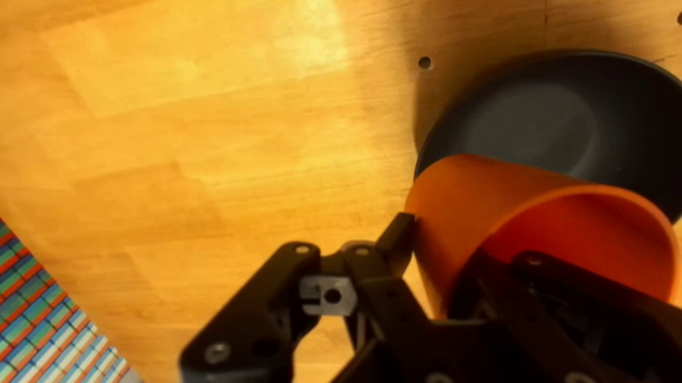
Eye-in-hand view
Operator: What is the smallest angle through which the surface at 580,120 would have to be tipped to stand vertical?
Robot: 88 deg
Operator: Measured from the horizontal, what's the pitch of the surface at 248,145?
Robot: 0 deg
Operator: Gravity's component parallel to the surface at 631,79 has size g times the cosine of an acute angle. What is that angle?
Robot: 24 deg
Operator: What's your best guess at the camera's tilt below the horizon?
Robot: 54 deg
